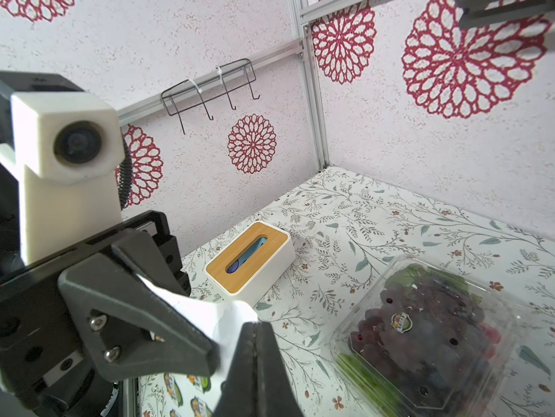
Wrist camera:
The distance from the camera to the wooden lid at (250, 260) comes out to 49.1cm.
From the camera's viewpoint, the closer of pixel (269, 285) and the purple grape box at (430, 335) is the purple grape box at (430, 335).
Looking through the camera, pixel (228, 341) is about 9.3cm away.
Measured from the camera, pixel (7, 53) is 38.5cm away.
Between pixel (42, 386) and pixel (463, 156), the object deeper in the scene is pixel (463, 156).
